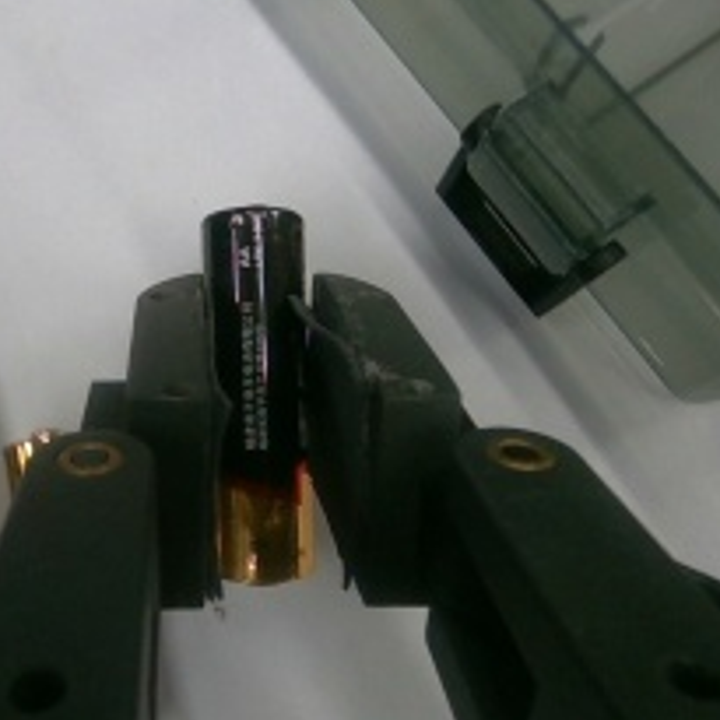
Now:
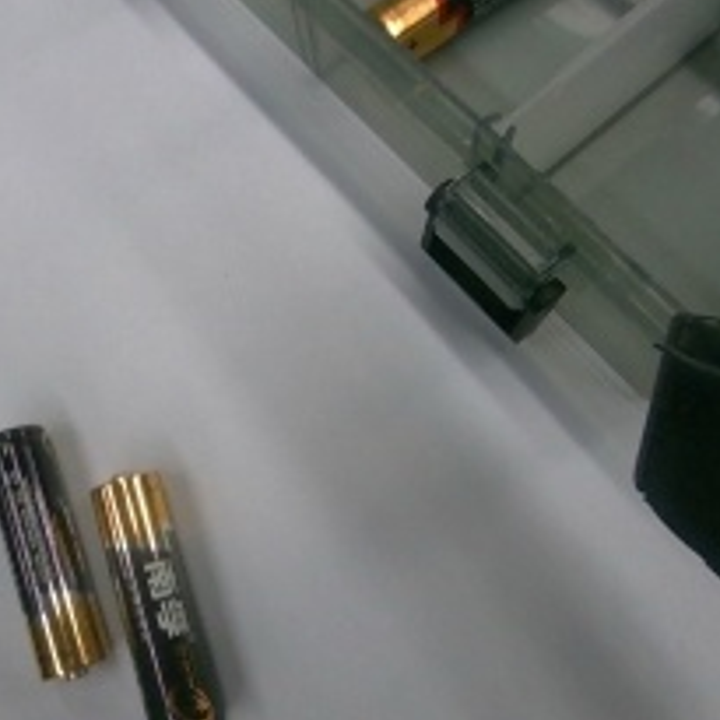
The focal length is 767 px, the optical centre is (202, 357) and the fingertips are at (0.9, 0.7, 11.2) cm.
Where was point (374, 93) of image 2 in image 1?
out of view
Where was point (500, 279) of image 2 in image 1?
[547, 233]
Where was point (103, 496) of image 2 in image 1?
[20, 457]
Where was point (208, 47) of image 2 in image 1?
out of view
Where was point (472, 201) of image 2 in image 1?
[530, 130]
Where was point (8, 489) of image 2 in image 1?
out of view
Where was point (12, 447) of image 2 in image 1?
out of view
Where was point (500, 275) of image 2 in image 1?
[548, 229]
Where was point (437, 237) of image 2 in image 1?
[467, 175]
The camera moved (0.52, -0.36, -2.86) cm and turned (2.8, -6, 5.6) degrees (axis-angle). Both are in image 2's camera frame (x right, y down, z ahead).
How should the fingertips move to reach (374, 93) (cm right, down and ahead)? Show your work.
Match in image 1: out of view, so can't triangulate
Depth: about 13.8 cm
Right of the camera = (x - centre x) * depth / focal length = (374 - 202) * 13.8 / 767 = 3.1 cm
Down from the camera = (y - centre y) * depth / focal length = (93 - 357) * 13.8 / 767 = -4.7 cm
Offset = (right, down, depth) - fingertips = (3.1, -4.7, 13.8) - (0.9, 0.7, 11.2) = (2.2, -5.4, 2.6) cm
Between the fingers? no
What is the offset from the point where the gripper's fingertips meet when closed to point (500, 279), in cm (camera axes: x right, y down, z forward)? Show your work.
Match in image 1: (547, 233)
Lens distortion: small
Without the rotation = (547, 233) rotated by (-2.8, 6, -5.6) degrees = (632, 227)
Disparity in x = 632 - 500 = 132 px
Pixels from centre = 632 - 202 = 430 px
Depth = (focal length * move right - pixels from centre * move ahead) / disparity = (767 * 0.52 - 430 * (-2.86)) / 132 = (398.84 - (-1229.8)) / 132 = 1628.64 / 132 = 12.3 cm
Right of the camera = (x - centre x) * depth / focal length = (500 - 202) * 12.3 / 767 = 4.8 cm
Down from the camera = (y - centre y) * depth / focal length = (279 - 357) * 12.3 / 767 = -1.3 cm
Offset = (right, down, depth) - fingertips = (4.8, -1.3, 12.3) - (0.9, 0.7, 11.2) = (3.9, -2.0, 1.1) cm
Between the fingers? no
